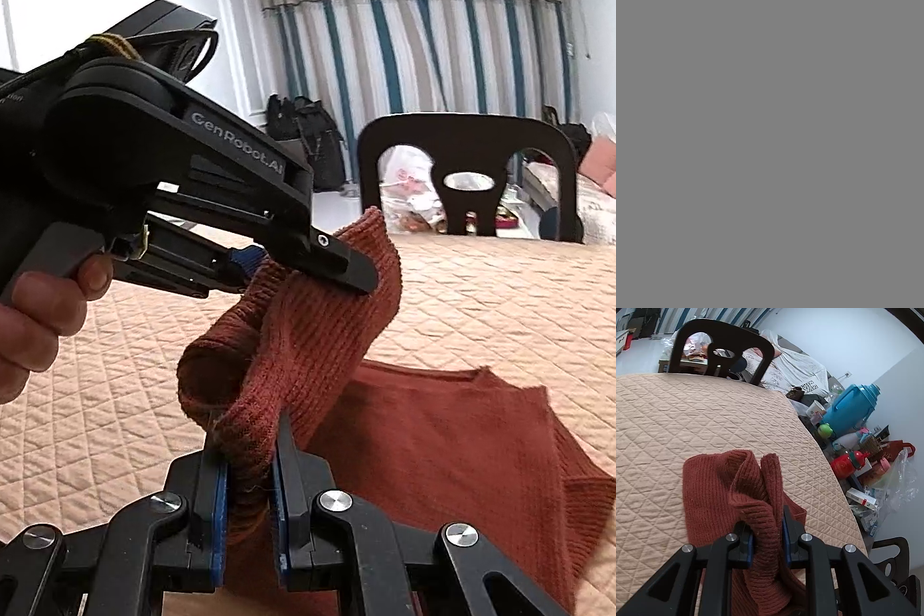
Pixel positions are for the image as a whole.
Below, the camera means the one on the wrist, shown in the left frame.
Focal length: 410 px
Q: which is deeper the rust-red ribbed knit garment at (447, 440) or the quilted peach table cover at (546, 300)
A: quilted peach table cover
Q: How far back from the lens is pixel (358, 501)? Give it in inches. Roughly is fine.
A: 3
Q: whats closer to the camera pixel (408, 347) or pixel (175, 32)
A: pixel (175, 32)
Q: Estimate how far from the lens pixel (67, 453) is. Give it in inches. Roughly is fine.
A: 10
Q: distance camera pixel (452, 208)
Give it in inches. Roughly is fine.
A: 26
